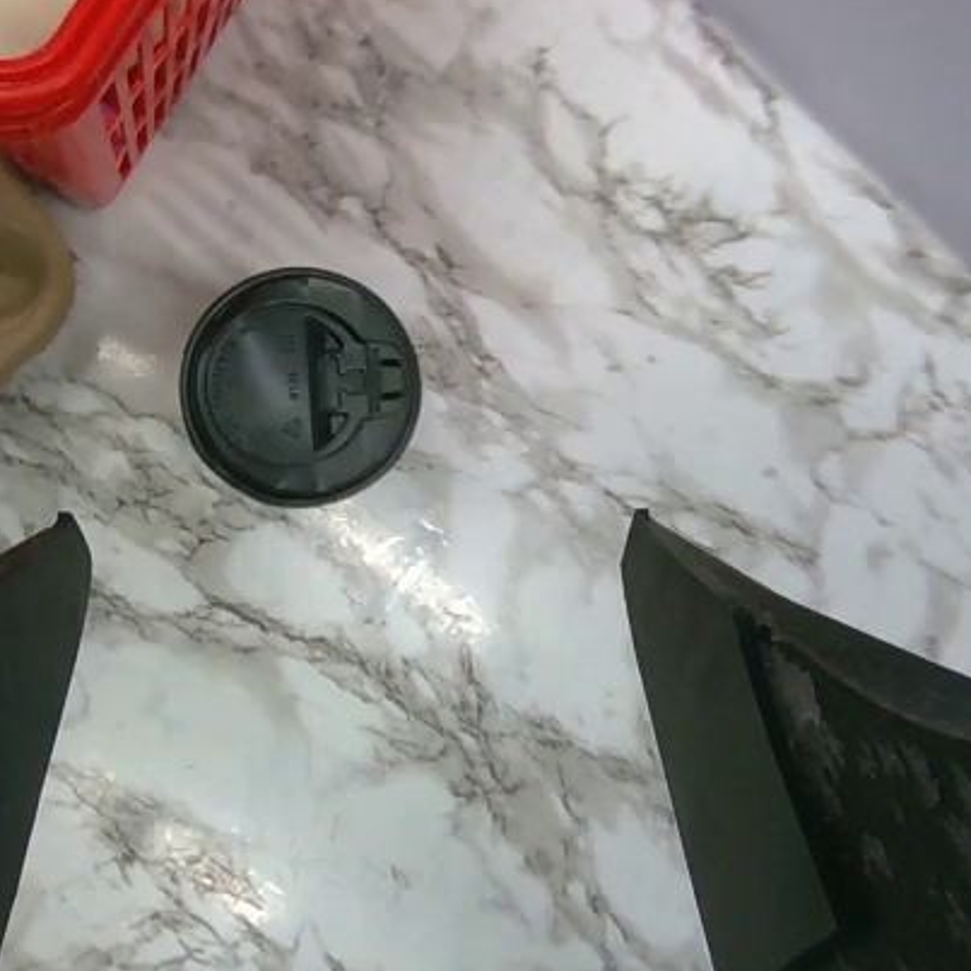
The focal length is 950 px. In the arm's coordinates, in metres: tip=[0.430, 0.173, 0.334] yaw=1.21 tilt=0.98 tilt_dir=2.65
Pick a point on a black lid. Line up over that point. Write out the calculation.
Black lid: pixel (302, 389)
Where the gripper would land: (259, 518)
Gap right in the image ≈ 0.009 m
Gap up in the image ≈ 0.048 m
Image right, in the arm's axes = (cos(yaw), sin(yaw)) = (cos(1.21), sin(1.21)) = (0.353, 0.936)
Image up, in the arm's axes = (-sin(yaw), cos(yaw)) = (-0.936, 0.353)
Move = gap right × image right + gap up × image up = 0.009 × (0.353, 0.936) + 0.048 × (-0.936, 0.353) = (-0.042, 0.025) m
New position = tip + move = (0.430, 0.173) + (-0.042, 0.025) = (0.388, 0.198) m
Length of the move = √((-0.042)² + 0.025²) = 0.049 m
Already lined up (within 0.02 m)? 0.049 ≥ 0.02, so no
